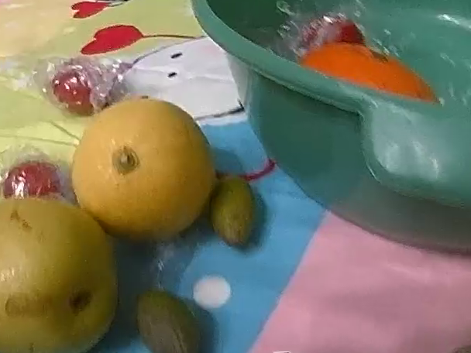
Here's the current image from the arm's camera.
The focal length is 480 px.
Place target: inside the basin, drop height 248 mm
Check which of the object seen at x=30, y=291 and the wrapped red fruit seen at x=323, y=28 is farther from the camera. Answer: The wrapped red fruit is further away.
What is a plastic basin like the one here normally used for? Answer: It is normally used for holding or washing things such as fruit, vegetables or dishes.
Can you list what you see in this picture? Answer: There is a green plastic basin with an orange fruit and a wrapped red item in it, plus a yellow-orange fruit, a large greenish-yellow fruit, two small green fruits and two more red items in clear wrap.
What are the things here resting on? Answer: A colourful patterned cloth or sheet
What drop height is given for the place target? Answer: 248 mm
